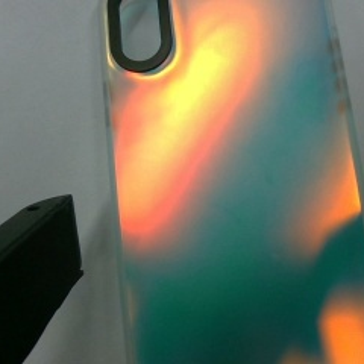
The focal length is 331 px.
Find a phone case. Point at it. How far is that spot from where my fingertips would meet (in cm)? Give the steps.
Where the fingertips would meet: at (237, 203), depth ≈ 11.4 cm
Phone case: at (237, 198), depth ≈ 9.3 cm
Ahead = object depth - fingertip depth = 9.3 - 11.4 = -2.1 cm
Right of the fingertips ≈ -0.2 cm
Down from the fingertips ≈ -0.3 cm
Distance = √(ahead² + right² + down²) = √((-2.1)² + (-0.2)² + (-0.3)²) = 2.1 cm
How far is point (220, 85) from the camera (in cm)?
9.7
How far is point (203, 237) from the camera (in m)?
0.092
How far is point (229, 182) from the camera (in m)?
0.094
